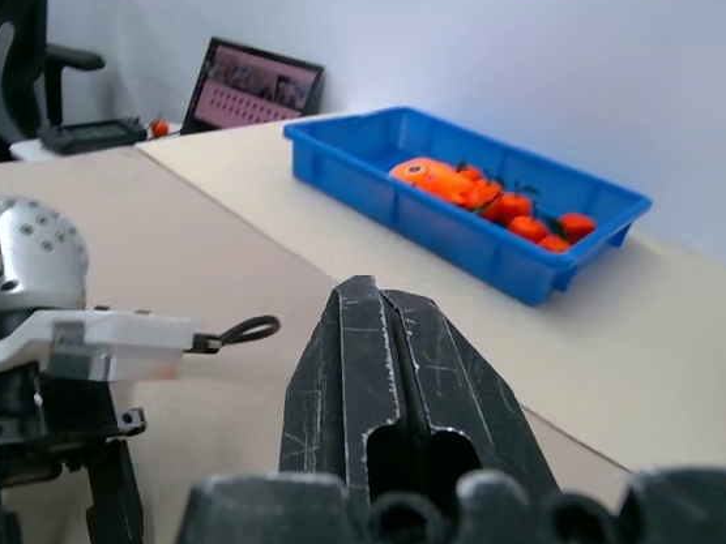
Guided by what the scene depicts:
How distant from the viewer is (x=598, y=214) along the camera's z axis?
598mm

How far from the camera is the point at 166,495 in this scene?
251 millimetres

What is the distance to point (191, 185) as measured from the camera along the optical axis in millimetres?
558

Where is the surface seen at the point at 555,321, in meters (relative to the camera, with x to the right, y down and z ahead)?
(0.160, 0.040, 0.434)

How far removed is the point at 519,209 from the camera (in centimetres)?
56.5

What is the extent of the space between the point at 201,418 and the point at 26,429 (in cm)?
11.1

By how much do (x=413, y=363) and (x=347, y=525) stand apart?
25 millimetres

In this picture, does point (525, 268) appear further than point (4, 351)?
Yes

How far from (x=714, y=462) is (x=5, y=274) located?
15.89 inches

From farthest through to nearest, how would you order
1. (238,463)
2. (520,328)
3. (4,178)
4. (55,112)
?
(55,112) → (4,178) → (520,328) → (238,463)

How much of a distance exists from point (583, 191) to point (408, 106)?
270 millimetres

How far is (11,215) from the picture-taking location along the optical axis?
23.2 centimetres

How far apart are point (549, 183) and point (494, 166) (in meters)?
0.073

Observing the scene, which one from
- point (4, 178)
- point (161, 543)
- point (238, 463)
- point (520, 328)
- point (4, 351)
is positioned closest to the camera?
point (4, 351)

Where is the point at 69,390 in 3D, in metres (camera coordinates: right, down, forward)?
(-0.123, 0.050, 0.213)

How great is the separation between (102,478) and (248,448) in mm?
78

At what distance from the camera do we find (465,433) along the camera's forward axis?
0.199 ft

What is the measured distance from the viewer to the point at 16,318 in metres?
0.211

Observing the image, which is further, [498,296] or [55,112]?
[55,112]

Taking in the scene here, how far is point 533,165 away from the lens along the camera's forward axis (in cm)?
63.3

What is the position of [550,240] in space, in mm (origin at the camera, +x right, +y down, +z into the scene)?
(181, -31, 504)

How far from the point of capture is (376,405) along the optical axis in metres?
0.061

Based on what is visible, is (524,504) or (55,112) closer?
(524,504)
